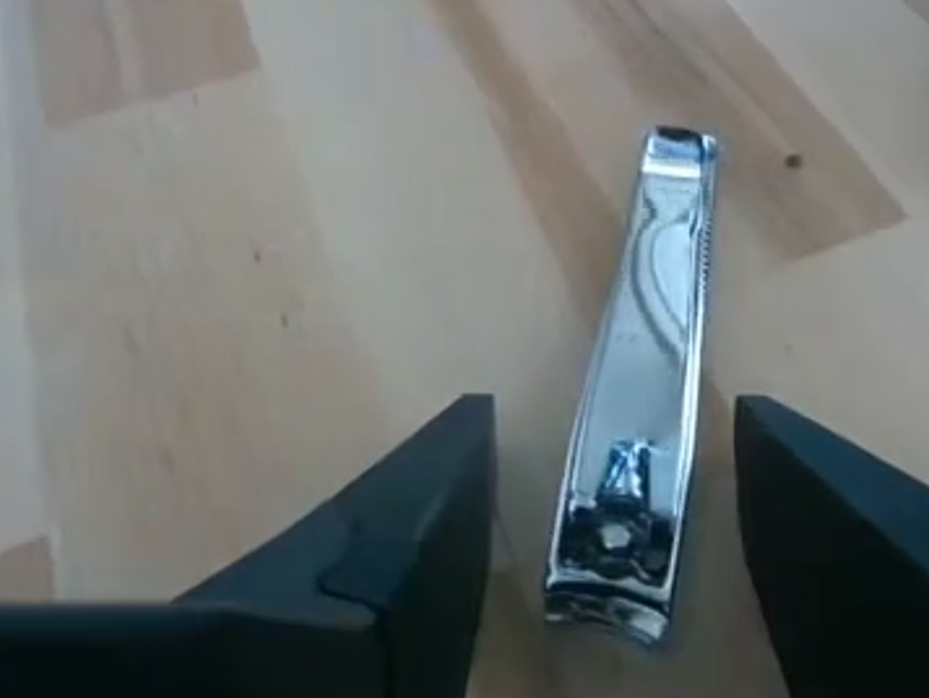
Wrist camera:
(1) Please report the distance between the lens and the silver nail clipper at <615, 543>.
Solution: Approximately 9.5 cm
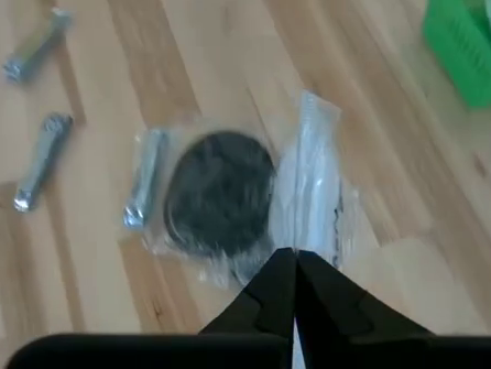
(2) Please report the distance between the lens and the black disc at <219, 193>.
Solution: Approximately 25.6 cm
